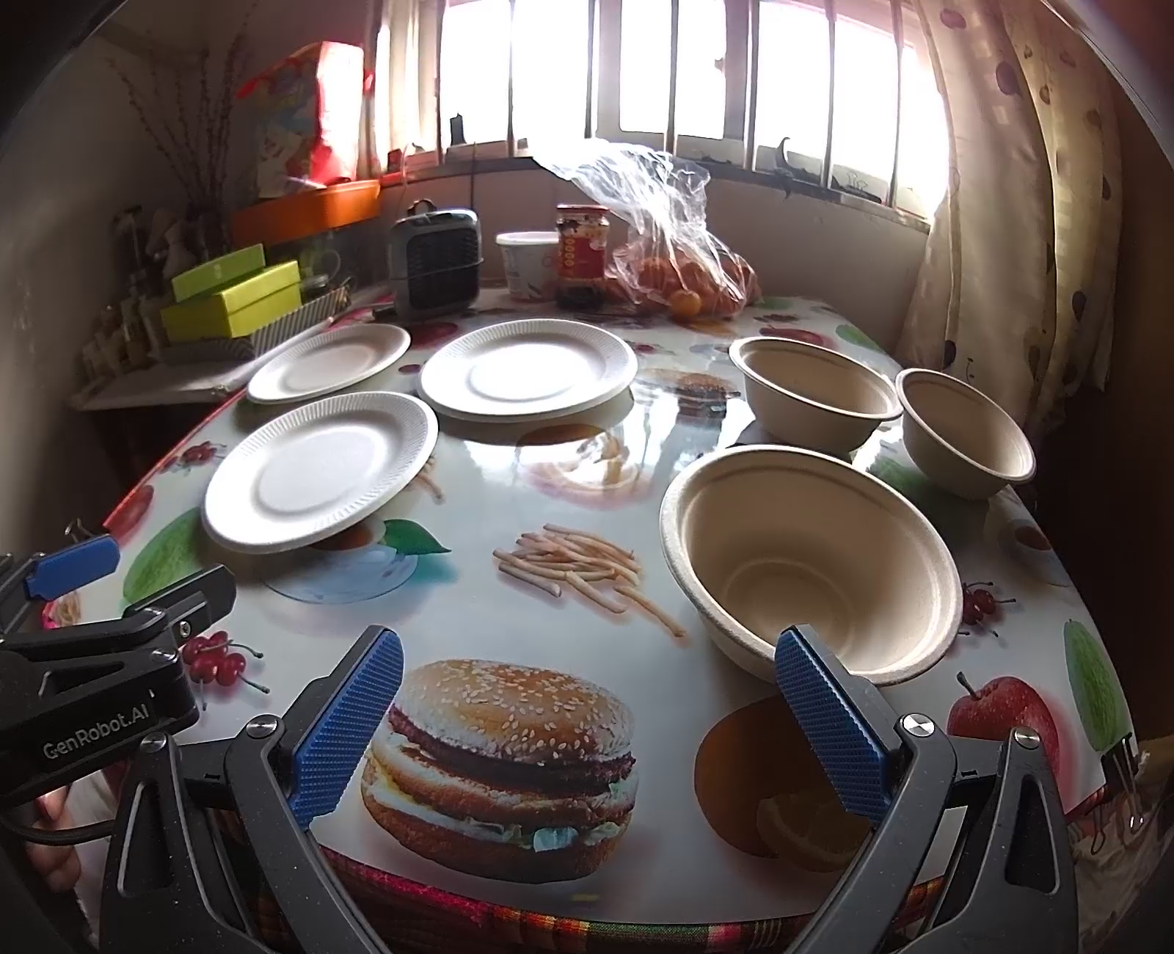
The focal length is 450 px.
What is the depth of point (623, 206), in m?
0.506
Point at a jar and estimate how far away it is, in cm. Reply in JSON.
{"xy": [580, 223], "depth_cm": 45.9}
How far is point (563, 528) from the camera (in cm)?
22.8
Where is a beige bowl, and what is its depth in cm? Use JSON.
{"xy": [776, 538], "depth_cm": 20.6}
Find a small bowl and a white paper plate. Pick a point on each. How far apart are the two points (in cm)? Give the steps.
Small bowl: pixel (963, 442), depth ~ 27.4 cm
White paper plate: pixel (532, 369), depth ~ 36.7 cm
Difference in the image plane ~ 36.2 cm
Depth difference = 36.7 - 27.4 = 9.3 cm
Distance = sqrt(difference in the image plane**2 + depth difference**2) = sqrt(36.2**2 + 9.3**2) = 37.4 cm
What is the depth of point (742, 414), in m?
0.326
